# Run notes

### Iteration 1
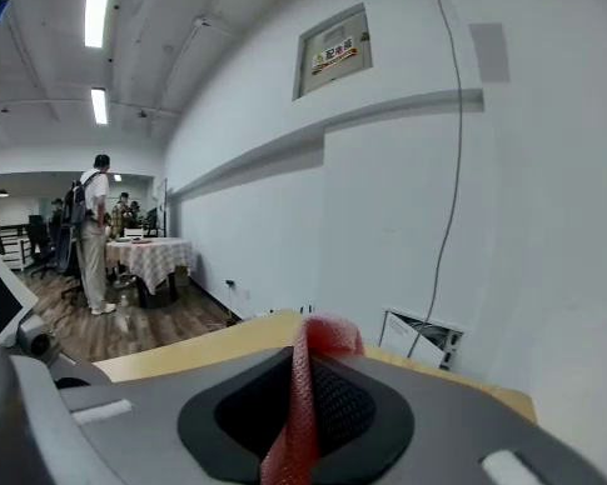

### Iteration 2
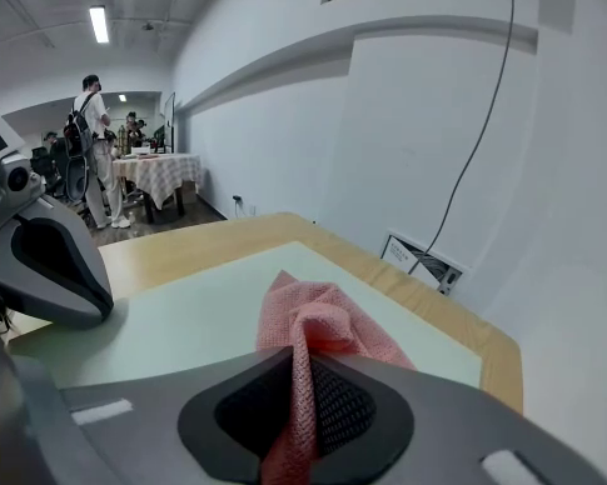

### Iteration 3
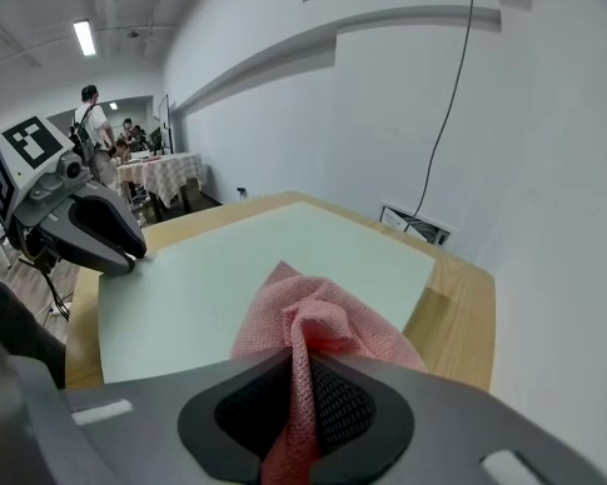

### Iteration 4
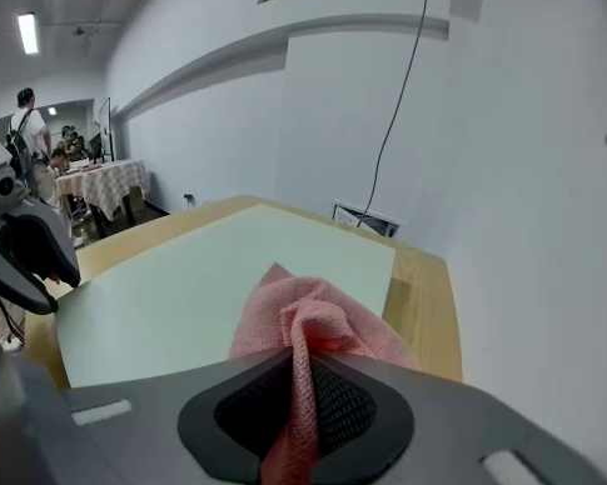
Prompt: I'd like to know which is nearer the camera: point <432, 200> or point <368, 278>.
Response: Point <368, 278>

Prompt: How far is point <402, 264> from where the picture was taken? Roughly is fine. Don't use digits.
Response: Three hundred thirty-four millimetres

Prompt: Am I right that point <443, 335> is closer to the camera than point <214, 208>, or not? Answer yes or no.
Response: Yes

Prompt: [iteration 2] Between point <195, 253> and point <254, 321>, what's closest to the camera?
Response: Point <254, 321>

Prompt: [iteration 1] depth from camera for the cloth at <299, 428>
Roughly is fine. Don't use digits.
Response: Seventy-one millimetres

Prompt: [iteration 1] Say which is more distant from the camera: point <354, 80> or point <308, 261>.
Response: Point <308, 261>

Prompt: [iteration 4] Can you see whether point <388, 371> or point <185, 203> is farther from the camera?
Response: Point <185, 203>

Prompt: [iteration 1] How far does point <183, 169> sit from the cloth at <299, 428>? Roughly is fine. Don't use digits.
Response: Three thousand twenty-five millimetres

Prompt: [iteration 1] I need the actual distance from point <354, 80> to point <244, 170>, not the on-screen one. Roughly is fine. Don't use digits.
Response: One thousand seventy-six millimetres

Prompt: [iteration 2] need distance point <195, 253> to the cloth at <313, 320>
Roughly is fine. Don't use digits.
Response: Two hundred sixty-six millimetres

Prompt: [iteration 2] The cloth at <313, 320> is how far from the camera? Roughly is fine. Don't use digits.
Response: One hundred seven millimetres

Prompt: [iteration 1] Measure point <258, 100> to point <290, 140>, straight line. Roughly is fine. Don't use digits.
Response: Four hundred eighty-two millimetres

